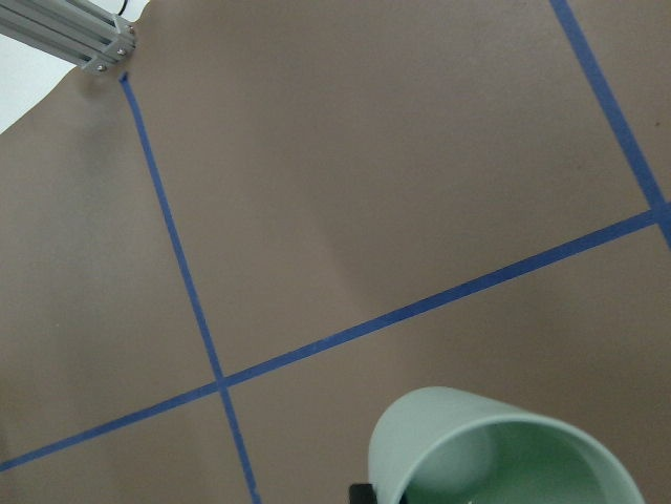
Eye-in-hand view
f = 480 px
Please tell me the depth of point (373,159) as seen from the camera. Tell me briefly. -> It's 40.6cm away.
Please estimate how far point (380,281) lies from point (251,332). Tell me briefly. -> I'd say 12.2cm.
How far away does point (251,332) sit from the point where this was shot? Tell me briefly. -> Looks like 42.3cm.
